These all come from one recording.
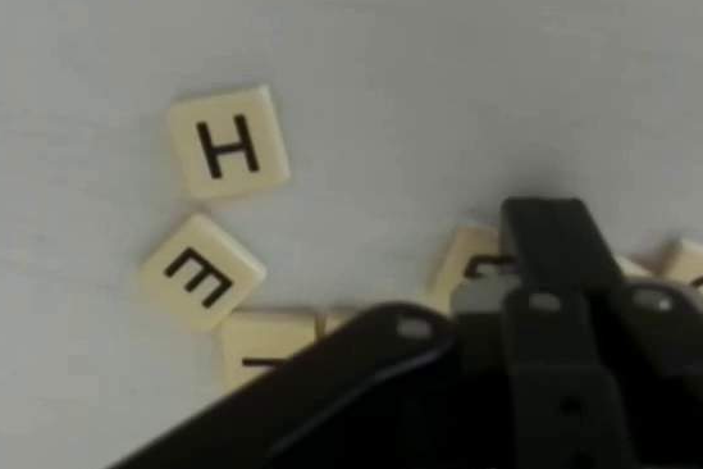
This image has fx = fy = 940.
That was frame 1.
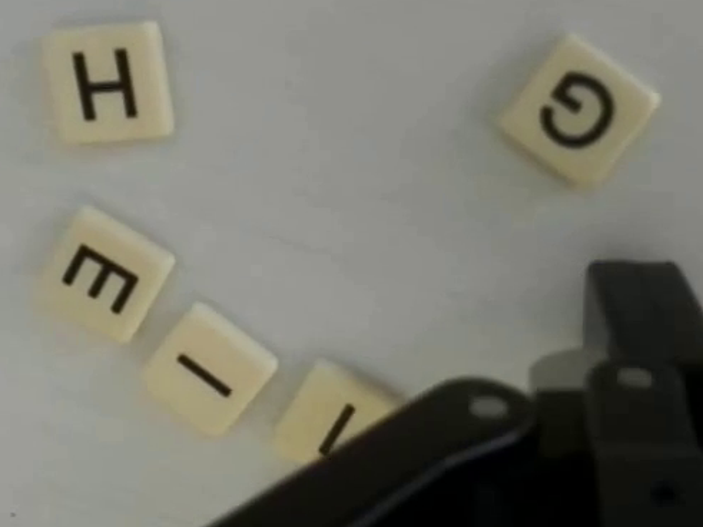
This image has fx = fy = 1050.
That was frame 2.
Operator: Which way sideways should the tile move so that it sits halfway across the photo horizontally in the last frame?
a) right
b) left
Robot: b)
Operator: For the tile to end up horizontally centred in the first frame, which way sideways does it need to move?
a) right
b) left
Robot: a)
